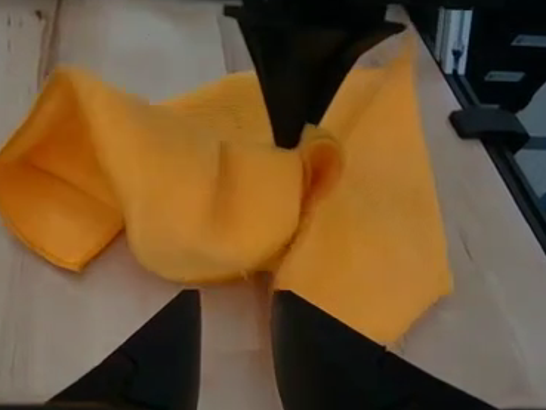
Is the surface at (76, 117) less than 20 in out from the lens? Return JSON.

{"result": true}

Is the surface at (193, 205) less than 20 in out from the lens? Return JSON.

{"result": true}

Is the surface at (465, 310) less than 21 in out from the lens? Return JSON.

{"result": true}

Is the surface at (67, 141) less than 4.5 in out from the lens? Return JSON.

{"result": false}

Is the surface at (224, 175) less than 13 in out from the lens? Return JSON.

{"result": true}

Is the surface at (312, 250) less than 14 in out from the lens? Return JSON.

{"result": true}

